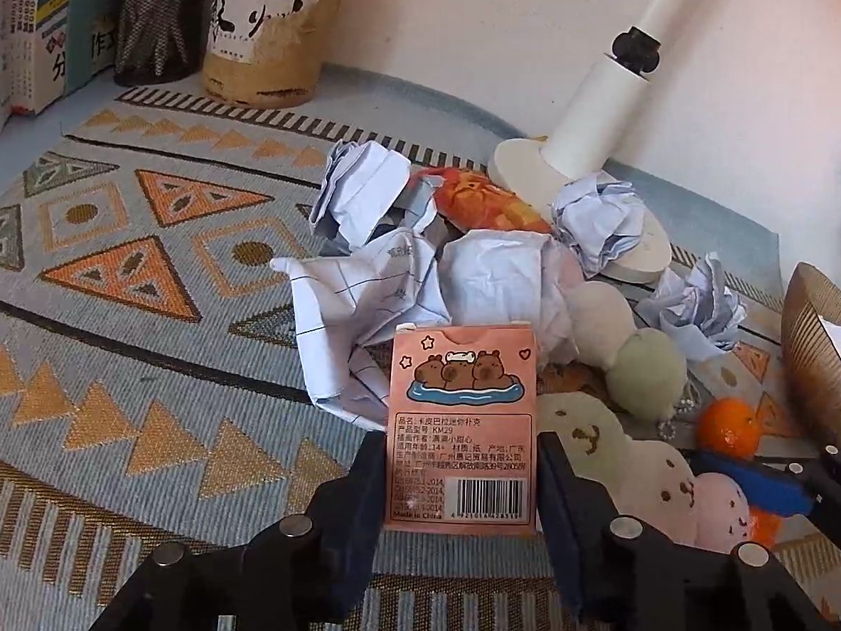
Operator: Does the width of the orange box near 464,384 fall short of 8 cm?
Robot: yes
Operator: If we moved the small plush toy near 646,368 instead of the camera, which way sideways would it need to go to be horizontally centred in the photo?
Robot: left
Operator: In image coordinates, must the orange box near 464,384 move up or down to reach the white lamp near 532,169?
Robot: up
Operator: In this photo, which way must the white lamp near 532,169 travel vertically to reach the small plush toy near 646,368: up or down?
Robot: down
Operator: As the image shows it, is the small plush toy near 646,368 left or right of the orange box near 464,384?
Robot: right
Operator: Is the small plush toy near 646,368 a place that the white lamp near 532,169 reaches by moving closer to the camera or farther from the camera?
Robot: closer
Operator: In terms of distance from the camera, is the orange box near 464,384 closer or farther than the small plush toy near 646,368?
Robot: closer
